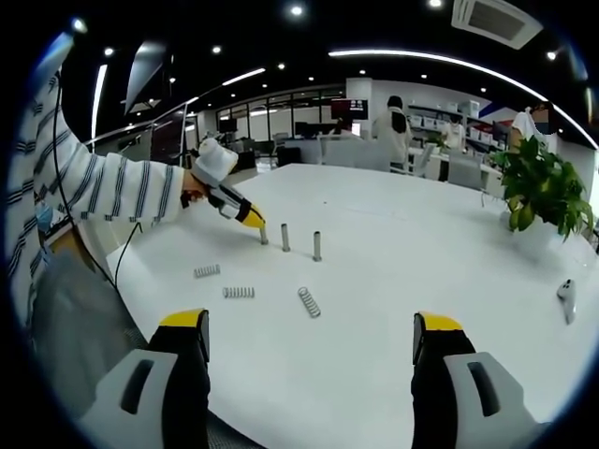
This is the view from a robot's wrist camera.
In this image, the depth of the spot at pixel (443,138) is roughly 2.801 meters.
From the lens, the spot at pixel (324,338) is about 0.226 meters away.
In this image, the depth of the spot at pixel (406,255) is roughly 0.370 meters.
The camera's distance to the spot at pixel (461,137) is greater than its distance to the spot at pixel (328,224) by 2.459 meters.
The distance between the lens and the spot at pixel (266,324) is 0.247 meters.
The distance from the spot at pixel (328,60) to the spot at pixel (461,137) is 3.741 meters.
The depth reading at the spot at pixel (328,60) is 3.717 meters.
